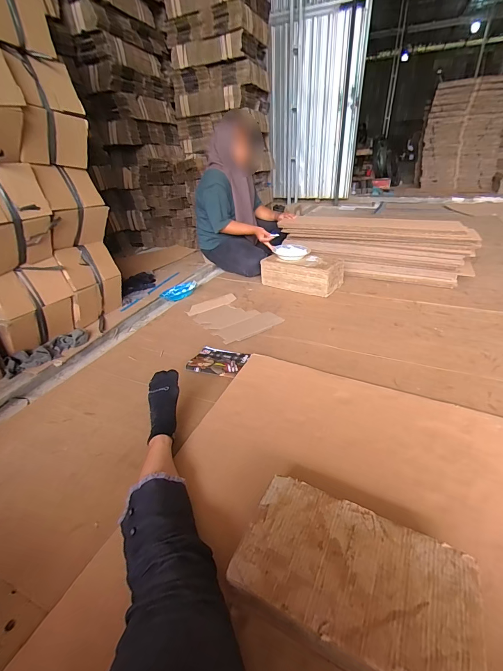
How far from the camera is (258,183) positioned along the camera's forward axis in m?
2.665

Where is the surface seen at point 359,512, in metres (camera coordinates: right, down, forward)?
(0.206, 0.337, 0.603)

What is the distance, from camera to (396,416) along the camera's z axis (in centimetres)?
89.3

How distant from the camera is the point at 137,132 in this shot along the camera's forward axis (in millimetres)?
2233

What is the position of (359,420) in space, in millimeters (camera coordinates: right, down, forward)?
(306, 241, 896)

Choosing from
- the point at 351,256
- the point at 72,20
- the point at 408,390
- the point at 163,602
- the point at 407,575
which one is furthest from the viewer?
the point at 72,20

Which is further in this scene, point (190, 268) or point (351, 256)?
point (190, 268)

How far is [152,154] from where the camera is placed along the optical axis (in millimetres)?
2319

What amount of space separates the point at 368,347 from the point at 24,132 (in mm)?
1423

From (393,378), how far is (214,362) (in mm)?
614

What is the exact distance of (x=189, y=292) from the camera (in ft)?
5.579

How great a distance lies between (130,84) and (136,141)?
1.069 ft

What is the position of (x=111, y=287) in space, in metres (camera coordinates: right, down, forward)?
(-0.657, -0.225, 1.490)

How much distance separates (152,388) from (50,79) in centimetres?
118.8

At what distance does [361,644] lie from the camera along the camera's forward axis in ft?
1.472

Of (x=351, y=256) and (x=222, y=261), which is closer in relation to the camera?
(x=351, y=256)

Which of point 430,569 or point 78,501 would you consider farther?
point 78,501

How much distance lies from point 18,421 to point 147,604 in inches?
27.19

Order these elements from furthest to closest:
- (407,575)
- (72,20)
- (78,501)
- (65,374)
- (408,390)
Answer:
(72,20), (65,374), (408,390), (78,501), (407,575)

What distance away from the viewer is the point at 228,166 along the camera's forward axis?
5.859 feet

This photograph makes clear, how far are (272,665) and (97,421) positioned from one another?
71.3 centimetres

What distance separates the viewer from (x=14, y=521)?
27.49 inches

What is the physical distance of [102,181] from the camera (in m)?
2.251
